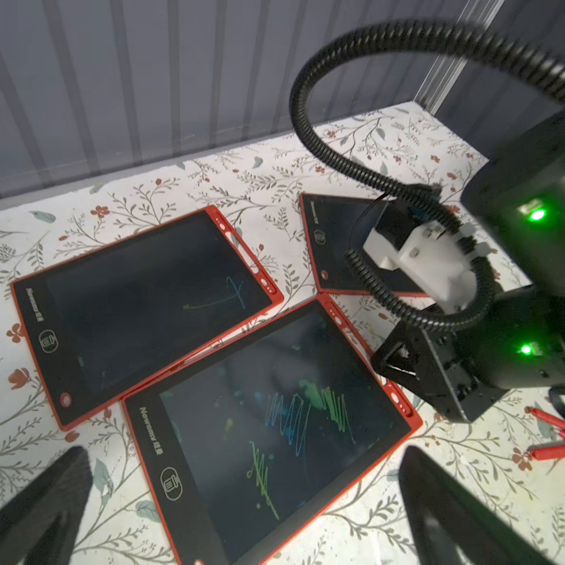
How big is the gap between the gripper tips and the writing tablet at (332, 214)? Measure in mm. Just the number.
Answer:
353
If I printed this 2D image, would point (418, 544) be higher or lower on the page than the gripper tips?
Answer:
lower
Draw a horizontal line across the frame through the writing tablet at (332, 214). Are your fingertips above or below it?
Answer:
below
